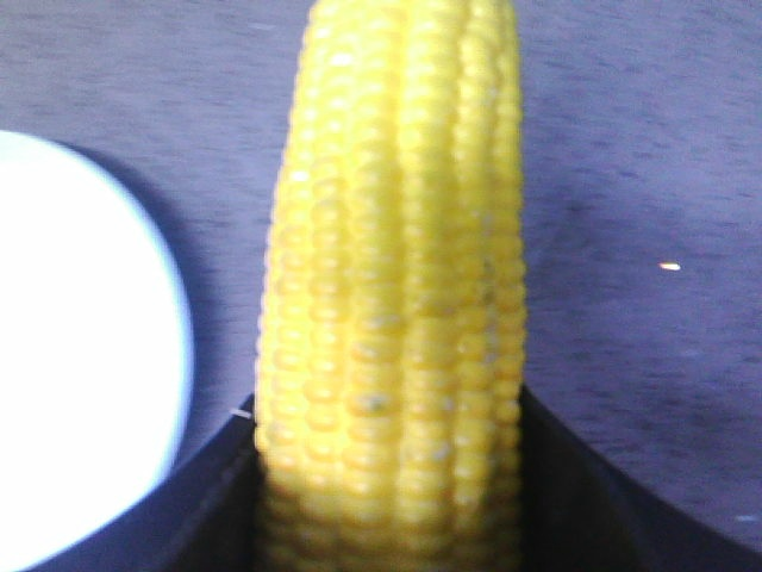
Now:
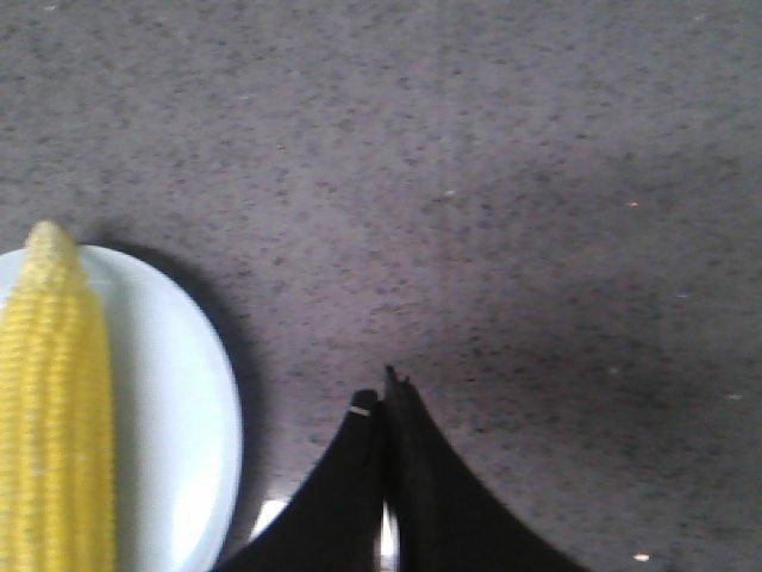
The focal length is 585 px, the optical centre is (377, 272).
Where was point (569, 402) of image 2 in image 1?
hidden
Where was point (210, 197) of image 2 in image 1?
[190, 127]
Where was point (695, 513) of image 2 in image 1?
out of view
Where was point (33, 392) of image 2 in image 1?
out of view
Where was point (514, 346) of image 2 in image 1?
hidden
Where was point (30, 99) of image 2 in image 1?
out of view
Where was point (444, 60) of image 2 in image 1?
hidden
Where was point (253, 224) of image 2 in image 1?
[228, 170]
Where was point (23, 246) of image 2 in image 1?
out of view
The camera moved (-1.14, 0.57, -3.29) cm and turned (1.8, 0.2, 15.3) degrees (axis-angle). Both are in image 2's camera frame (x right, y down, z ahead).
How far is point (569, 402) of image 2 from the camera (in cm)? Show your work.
Match in image 1: hidden, so can't triangulate
Estimated depth ≈ 23.7 cm
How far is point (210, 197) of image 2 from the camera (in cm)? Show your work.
Match in image 1: (190, 127)
Lens distortion: small
Without the rotation = (190, 127) rotated by (-1.8, -0.2, -15.3) degrees = (160, 200)
Shift in x = 160 - 210 = -50 px
Pixels from centre = 160 - 377 = -217 px
Depth = (focal length × move right - pixels from centre × move ahead) / shift = (585 × (-1.14) - (-217) × (-3.29)) / (-50) = (-666.9 - 713.93) / (-50) = -1380.83 / (-50) = 27.6 cm
